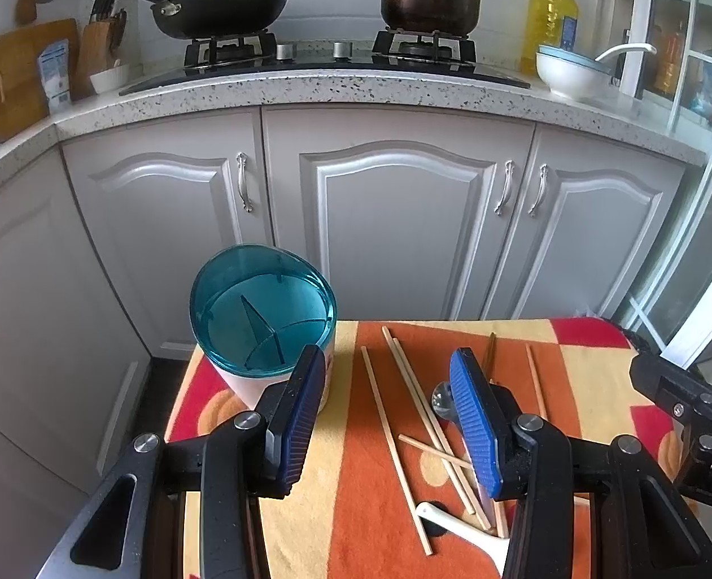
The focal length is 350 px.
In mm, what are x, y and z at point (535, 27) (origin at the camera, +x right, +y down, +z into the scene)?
(493, -741, 679)

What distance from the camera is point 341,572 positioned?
0.218 metres

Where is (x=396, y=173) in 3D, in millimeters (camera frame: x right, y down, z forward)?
(65, -189, 543)

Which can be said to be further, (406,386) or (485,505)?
(406,386)

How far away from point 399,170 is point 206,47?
59.2 centimetres

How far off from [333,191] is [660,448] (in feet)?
2.014

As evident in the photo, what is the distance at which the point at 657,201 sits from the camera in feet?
1.795

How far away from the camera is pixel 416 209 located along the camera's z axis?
588 mm

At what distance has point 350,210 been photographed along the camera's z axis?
59.1 cm

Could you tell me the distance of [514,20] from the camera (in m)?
0.728

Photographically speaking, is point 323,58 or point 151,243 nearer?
point 323,58

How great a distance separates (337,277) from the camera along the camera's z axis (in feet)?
2.277

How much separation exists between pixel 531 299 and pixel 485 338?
42.1 centimetres

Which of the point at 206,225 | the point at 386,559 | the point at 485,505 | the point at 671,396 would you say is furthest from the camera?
the point at 206,225

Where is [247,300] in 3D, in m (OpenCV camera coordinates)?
(-0.102, 0.011, 0.315)

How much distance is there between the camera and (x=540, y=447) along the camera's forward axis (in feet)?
0.214

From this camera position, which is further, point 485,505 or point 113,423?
point 113,423

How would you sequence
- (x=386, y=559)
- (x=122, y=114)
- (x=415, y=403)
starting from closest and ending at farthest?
(x=386, y=559), (x=415, y=403), (x=122, y=114)

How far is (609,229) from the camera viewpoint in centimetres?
60.7

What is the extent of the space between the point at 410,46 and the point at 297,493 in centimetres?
81.3

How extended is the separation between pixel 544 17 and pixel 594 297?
795mm

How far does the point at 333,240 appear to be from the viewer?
634mm

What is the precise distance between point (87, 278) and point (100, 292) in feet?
0.194
